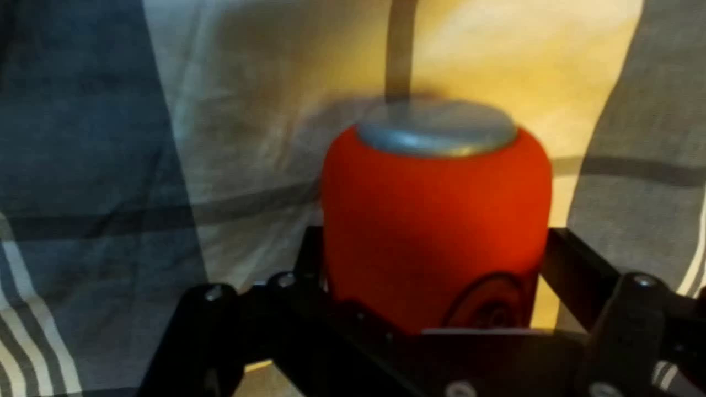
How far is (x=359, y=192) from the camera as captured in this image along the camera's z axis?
0.128 metres

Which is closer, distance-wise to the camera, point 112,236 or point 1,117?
point 1,117

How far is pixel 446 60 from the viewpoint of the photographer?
0.149 m

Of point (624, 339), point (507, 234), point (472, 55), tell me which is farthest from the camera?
point (472, 55)

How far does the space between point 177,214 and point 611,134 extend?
18.0cm

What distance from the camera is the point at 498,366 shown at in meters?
0.086

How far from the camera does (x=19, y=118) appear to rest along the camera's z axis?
13.5 centimetres

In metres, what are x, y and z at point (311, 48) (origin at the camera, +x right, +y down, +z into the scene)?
(-0.015, -0.052, 0.140)

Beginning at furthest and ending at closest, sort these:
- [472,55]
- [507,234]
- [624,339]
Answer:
1. [472,55]
2. [507,234]
3. [624,339]

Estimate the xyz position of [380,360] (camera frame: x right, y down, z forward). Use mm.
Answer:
(5, 31, 79)

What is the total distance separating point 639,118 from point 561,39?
5.1 cm

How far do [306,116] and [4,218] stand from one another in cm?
11.6

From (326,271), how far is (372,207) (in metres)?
0.033

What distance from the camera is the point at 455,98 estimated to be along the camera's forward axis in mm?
154

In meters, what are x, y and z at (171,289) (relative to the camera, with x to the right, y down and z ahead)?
(-0.077, 0.038, 0.169)

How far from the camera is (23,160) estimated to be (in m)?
0.141

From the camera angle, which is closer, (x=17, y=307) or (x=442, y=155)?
(x=442, y=155)

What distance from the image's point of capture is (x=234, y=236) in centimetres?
16.4

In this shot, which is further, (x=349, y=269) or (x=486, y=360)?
(x=349, y=269)

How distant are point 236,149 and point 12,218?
85 millimetres

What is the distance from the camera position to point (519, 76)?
15.5 centimetres

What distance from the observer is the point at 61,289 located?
0.530 feet
